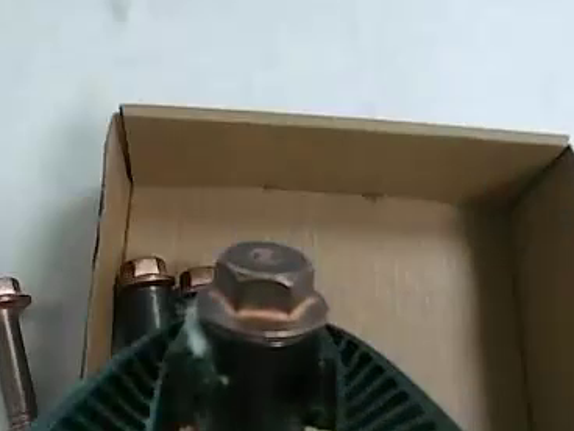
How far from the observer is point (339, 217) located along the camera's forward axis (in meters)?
0.27

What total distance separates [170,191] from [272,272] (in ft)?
0.55

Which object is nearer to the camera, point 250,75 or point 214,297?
point 214,297

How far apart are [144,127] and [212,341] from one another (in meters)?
0.14

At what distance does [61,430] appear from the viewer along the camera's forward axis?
9.5 centimetres

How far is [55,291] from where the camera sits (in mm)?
249

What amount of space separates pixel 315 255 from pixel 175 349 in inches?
6.15

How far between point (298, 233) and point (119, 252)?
6.7cm

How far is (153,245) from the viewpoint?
258 mm

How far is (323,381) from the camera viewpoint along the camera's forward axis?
4.58 inches

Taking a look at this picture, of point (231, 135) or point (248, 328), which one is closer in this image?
point (248, 328)

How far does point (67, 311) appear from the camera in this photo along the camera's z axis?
0.25 metres

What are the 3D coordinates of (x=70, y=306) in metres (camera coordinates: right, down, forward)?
(-0.076, 0.032, 0.248)

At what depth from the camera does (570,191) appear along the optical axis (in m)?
0.24

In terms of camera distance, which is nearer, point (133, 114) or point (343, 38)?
point (133, 114)

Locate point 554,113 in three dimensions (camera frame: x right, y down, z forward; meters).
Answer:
(0.115, -0.044, 0.305)

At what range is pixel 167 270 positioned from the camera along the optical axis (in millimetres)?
255
